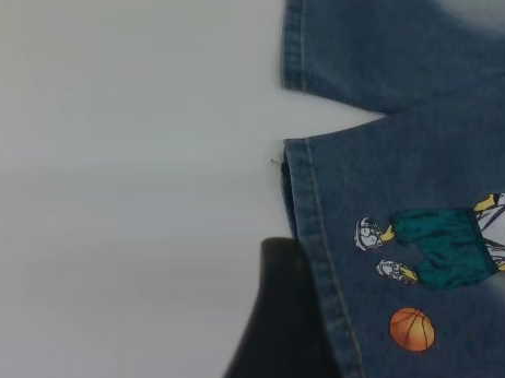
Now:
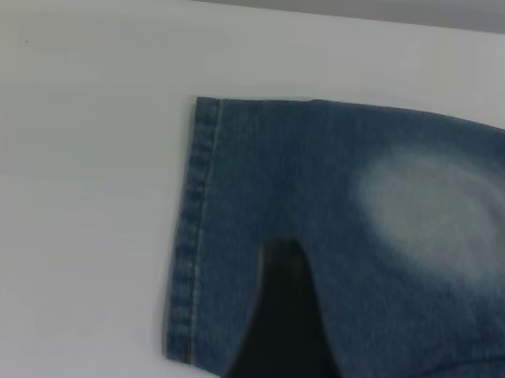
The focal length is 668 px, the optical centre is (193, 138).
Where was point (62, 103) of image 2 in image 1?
out of view
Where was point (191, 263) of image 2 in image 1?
[297, 35]
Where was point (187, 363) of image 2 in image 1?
[299, 88]
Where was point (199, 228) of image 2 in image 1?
[301, 16]
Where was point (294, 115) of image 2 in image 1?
out of view
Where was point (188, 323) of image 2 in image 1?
[298, 64]
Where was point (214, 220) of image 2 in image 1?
[312, 9]
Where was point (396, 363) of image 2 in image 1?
[462, 80]
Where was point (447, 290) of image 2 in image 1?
[501, 37]
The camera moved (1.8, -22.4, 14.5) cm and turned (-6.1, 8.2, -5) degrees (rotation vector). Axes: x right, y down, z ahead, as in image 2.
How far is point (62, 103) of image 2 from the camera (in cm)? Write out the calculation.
Match in image 1: out of view, so can't triangulate
Depth ≈ 46.8 cm
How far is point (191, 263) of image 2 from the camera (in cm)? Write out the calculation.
Match in image 1: (297, 35)
Lens distortion: small
With the camera's turn undone = (297, 35) rotated by (6.1, -8.2, 5) degrees = (214, -32)
Parallax in y = -32 − 263 = -295 px
Pixels from centre = -32 − 138 = -170 px
Depth = (focal length × move down − pixels from centre × move ahead) ÷ parallax = (668 × (-22.4) − (-170) × 14.5) ÷ (-295) = (-14963.2 − (-2465)) ÷ (-295) = -12498.2 ÷ (-295) = 42.4 cm
